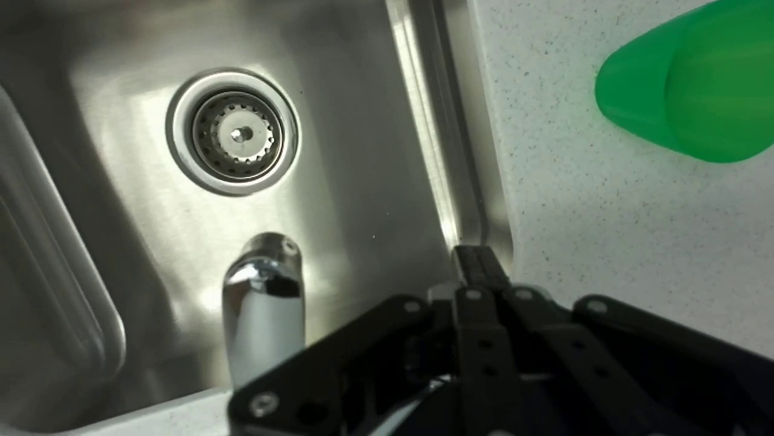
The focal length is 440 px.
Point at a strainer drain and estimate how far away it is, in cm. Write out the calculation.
Position in the image: (232, 122)
Edges: (169, 132), (295, 132)
Apparent size = 295 − 169 = 126 px
Physical size ≈ 11.4 cm
Distance = focal length × physical size ÷ apparent size = 440 × 11.4 ÷ 126 = 39.8 cm
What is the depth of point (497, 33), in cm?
26.8
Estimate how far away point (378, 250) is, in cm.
45.4
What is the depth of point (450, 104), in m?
0.386
